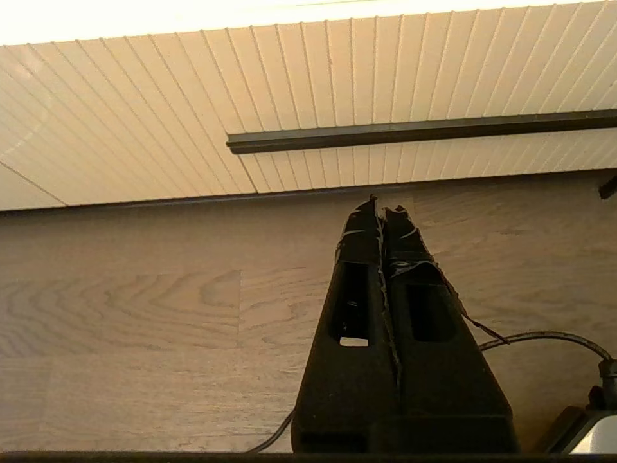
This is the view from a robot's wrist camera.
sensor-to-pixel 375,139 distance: 661 mm
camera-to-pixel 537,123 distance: 637 mm
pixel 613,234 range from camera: 890 mm
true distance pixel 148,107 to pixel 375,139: 339 mm
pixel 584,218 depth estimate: 913 mm
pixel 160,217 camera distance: 1029 mm
